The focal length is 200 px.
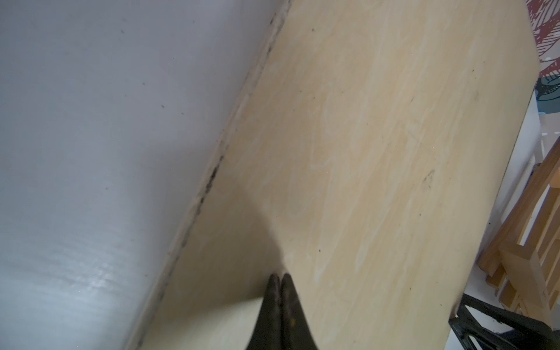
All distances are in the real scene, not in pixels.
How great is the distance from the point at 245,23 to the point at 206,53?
23 mm

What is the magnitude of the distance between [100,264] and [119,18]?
9.2cm

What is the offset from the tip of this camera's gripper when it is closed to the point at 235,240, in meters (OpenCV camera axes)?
(-0.019, -0.023, -0.010)

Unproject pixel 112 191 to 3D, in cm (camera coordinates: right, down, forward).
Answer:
(-6.8, 0.8, 8.0)

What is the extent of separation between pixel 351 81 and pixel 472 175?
181mm

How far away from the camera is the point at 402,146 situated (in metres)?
0.127

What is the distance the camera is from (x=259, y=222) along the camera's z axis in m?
0.088

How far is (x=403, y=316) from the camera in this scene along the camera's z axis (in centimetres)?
16.3

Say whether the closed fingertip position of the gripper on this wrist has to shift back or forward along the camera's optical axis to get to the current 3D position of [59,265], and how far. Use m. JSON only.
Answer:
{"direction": "back", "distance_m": 0.019}

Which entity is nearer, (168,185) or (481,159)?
(168,185)

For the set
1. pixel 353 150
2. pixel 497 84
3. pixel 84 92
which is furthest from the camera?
pixel 497 84

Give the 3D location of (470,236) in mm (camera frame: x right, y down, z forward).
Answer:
(202, 64, 206)

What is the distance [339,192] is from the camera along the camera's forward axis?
0.348ft

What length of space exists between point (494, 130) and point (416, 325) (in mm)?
193

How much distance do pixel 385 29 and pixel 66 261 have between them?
0.174 metres

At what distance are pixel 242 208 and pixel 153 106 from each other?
0.055 m

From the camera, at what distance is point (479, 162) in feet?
0.626

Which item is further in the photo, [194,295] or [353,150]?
[353,150]

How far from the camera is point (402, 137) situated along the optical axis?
125mm

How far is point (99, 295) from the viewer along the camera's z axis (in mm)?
83

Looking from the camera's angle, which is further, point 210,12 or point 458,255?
point 458,255

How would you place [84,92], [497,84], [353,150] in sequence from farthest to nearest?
[497,84]
[353,150]
[84,92]

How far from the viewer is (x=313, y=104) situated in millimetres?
89

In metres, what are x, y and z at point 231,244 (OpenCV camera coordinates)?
(-0.020, 0.029, 0.084)

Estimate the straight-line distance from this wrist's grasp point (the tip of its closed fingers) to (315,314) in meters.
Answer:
0.037

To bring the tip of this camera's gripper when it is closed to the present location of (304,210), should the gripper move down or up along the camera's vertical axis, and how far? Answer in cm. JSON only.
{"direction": "up", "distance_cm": 3.2}

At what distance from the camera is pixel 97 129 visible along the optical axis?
7.6 centimetres
